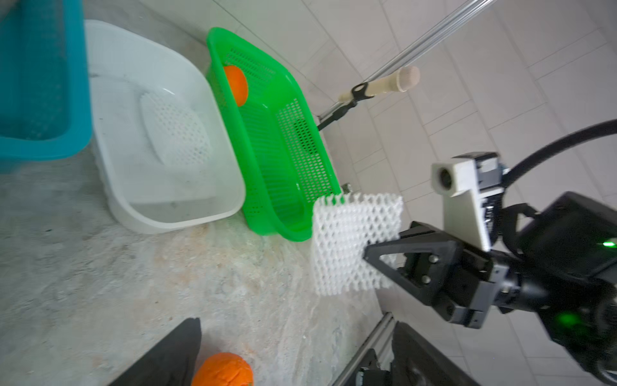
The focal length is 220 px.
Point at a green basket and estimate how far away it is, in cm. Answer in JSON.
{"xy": [281, 156], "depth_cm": 54.0}
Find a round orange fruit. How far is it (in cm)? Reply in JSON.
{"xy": [223, 370], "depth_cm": 22.8}
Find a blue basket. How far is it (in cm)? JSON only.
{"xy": [46, 124], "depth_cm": 17.4}
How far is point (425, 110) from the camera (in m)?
0.661
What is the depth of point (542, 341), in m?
0.518
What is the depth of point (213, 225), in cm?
33.7
